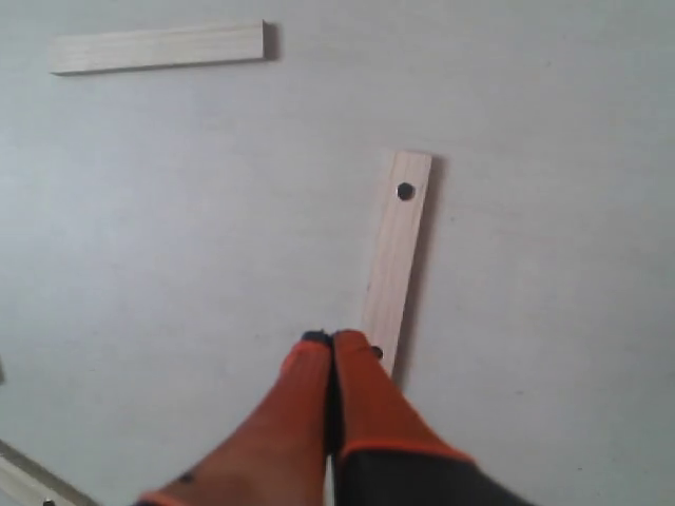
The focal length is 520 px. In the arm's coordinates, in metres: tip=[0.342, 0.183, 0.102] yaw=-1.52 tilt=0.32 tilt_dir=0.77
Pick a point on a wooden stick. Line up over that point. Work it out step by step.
Wooden stick: at (406, 187)
Spot straight below the gripper: (386, 272)
Offset right in the picture ~ 0.007 m
Offset up in the picture ~ 0.039 m
Picture right, in the arm's axes = (cos(yaw), sin(yaw)) = (cos(-1.52), sin(-1.52)) = (0.051, -0.999)
Picture up, in the arm's axes = (-sin(yaw), cos(yaw)) = (0.999, 0.051)
Move = offset right * picture right + offset up * picture up = 0.007 * (0.051, -0.999) + 0.039 * (0.999, 0.051) = (0.039, -0.005) m
New position = tip + move = (0.342, 0.183) + (0.039, -0.005) = (0.381, 0.178) m
Distance to move = sqrt(0.039**2 + (-0.005)**2) = 0.039 m
Lined up before the move (within 0.02 m)? 0.039 >= 0.02, so no
